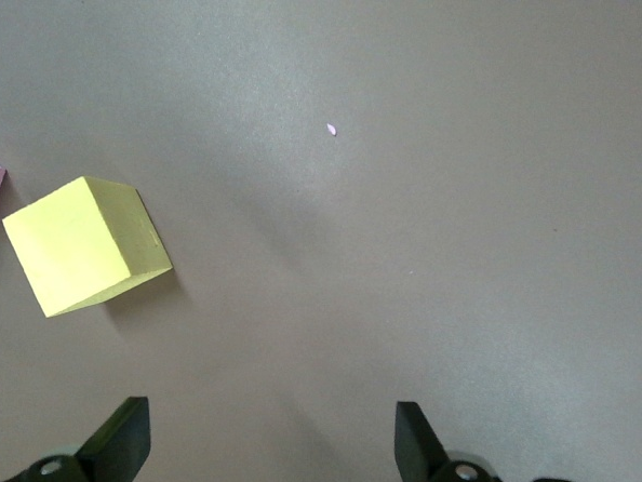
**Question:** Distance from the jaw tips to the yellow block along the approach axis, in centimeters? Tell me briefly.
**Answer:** 7.9 centimetres ahead.

